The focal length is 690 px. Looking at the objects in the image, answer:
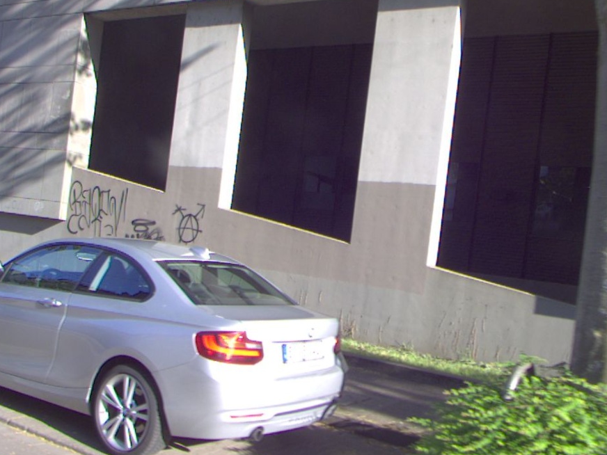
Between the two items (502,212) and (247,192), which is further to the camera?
(247,192)

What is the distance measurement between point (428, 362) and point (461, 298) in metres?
0.97

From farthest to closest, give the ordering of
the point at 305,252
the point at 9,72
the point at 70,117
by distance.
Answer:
the point at 9,72 → the point at 70,117 → the point at 305,252

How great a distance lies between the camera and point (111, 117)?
19985 mm

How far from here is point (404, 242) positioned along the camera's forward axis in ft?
31.5

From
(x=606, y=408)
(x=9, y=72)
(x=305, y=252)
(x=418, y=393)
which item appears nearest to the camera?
(x=606, y=408)

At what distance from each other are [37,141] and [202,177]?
4390mm

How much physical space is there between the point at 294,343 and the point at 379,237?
5280 mm

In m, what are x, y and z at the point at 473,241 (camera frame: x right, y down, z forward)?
(4.00, 0.31, 15.98)

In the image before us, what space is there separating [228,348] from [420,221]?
5.58m

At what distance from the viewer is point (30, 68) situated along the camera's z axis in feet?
47.9

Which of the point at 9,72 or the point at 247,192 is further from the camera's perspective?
the point at 247,192

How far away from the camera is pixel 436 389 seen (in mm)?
7430

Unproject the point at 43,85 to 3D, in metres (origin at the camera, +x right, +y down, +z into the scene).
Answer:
(-5.21, -2.72, 14.34)

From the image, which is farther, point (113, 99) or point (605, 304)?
point (113, 99)

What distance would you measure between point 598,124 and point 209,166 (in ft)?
27.5

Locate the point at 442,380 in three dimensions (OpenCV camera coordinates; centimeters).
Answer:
(156, 165, 756)

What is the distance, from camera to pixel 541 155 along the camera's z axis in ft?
50.2

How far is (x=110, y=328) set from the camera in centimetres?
484

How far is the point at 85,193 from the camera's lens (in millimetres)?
13488

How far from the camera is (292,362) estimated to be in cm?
468

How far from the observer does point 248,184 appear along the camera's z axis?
65.5 feet

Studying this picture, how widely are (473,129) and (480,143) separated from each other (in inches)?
15.3
